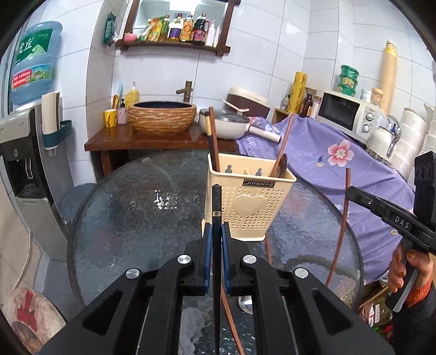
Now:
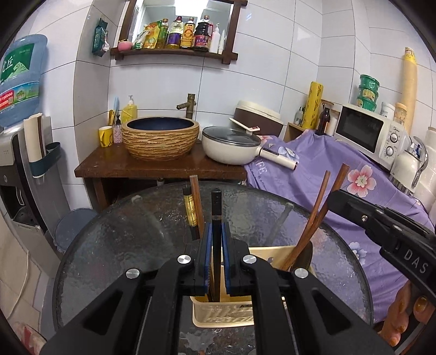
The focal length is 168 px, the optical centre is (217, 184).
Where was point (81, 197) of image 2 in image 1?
[85, 173]
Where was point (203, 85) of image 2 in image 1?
[199, 73]
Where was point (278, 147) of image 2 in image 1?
[265, 124]
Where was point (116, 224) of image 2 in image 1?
[131, 176]
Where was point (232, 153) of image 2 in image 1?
[225, 128]
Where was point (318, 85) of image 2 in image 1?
[302, 75]
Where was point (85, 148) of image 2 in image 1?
[94, 126]
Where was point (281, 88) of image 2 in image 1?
[269, 77]
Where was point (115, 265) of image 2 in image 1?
[133, 202]
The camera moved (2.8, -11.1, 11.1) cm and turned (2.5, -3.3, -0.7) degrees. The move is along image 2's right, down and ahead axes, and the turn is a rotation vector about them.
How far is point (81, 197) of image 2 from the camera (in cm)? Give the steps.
Same point in image 1: (85, 173)
Lens distortion: too large to triangulate
Depth by eye ≈ 66.7 cm
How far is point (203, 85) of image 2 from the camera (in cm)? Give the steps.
Same point in image 1: (199, 73)
Lens distortion: too large to triangulate
Depth by eye ≈ 90.2 cm
